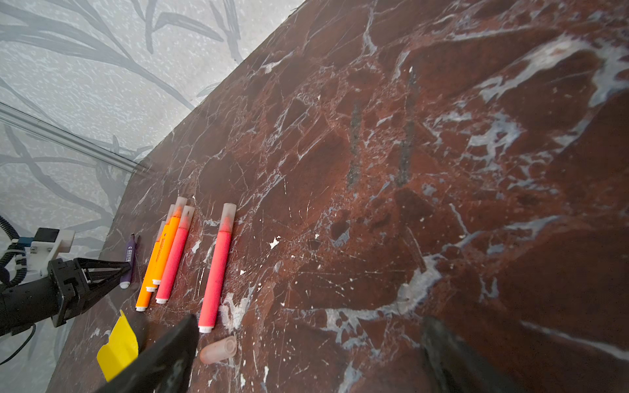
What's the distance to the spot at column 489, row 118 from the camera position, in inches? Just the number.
5.6
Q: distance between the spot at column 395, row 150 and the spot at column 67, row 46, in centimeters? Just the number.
71.4
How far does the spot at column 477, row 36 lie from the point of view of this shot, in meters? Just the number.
0.167
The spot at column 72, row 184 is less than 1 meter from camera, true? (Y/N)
Y
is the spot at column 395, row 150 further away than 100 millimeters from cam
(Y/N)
Y
